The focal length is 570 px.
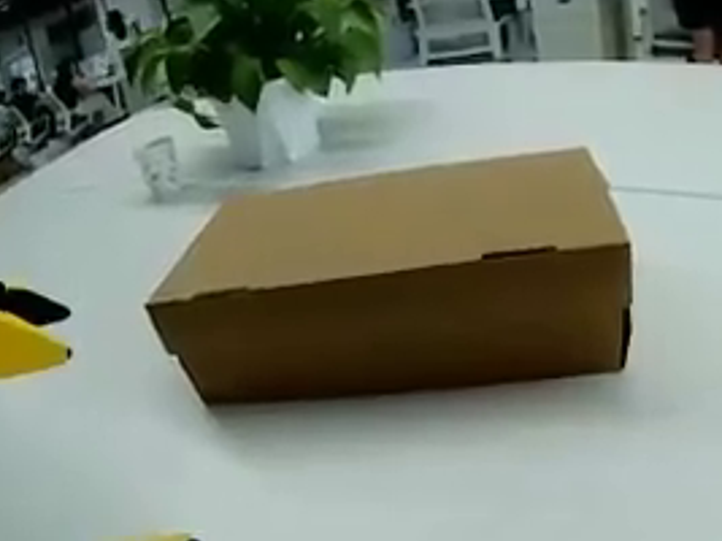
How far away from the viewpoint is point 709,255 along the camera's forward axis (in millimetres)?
394

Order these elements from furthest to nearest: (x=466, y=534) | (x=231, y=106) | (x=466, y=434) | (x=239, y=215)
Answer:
(x=231, y=106) > (x=239, y=215) > (x=466, y=434) > (x=466, y=534)

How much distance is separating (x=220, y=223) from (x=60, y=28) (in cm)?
638.2

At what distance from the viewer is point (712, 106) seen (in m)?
0.690

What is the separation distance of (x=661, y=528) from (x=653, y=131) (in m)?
0.569

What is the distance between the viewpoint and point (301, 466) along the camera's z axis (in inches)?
12.78

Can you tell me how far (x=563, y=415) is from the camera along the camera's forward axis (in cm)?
30.5

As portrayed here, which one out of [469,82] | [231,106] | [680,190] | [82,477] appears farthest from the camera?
[469,82]

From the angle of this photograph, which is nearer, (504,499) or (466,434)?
(504,499)

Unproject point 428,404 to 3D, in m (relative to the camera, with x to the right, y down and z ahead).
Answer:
(0.040, 0.083, 0.343)

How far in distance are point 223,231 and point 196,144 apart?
78.4 centimetres

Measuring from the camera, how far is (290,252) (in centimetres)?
36.2

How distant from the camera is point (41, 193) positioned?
121.9 cm

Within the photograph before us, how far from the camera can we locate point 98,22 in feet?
18.048

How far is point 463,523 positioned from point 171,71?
26.98 inches

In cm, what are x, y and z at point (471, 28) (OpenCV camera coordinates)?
(61.4, -144.1, 313.0)

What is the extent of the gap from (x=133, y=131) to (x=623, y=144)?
1388 mm

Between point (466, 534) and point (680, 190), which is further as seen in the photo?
point (680, 190)

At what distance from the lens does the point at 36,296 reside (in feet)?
1.039

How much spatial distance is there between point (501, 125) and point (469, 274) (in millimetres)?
534

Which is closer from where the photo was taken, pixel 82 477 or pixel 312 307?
pixel 312 307

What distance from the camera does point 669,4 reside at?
2.450m

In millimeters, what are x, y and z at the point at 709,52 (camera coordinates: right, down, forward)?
(1685, -1116, 2308)
